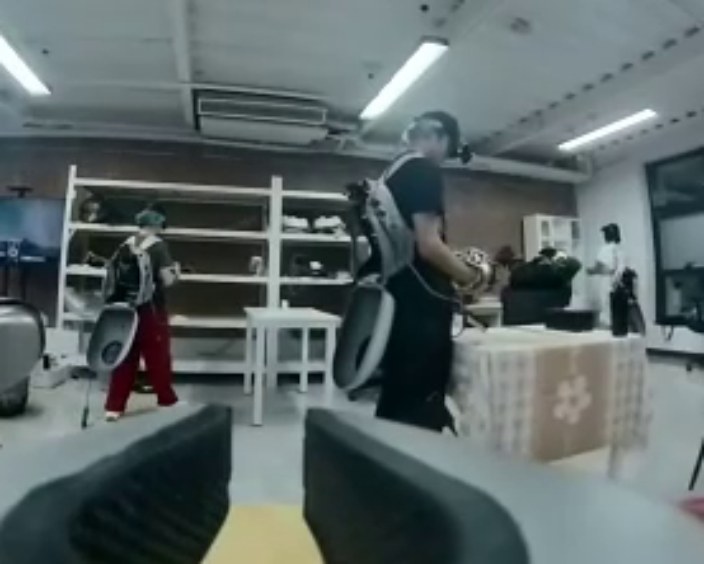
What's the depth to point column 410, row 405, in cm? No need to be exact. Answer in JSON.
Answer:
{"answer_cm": 151}
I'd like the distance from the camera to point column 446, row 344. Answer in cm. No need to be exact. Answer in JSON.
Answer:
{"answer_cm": 154}
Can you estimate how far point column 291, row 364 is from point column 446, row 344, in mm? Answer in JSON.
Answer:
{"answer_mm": 2793}
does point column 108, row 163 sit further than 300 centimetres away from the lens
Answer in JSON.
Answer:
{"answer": true}
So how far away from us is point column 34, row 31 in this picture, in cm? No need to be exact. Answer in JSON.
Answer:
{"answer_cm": 205}
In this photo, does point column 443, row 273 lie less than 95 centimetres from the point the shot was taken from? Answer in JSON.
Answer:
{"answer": false}
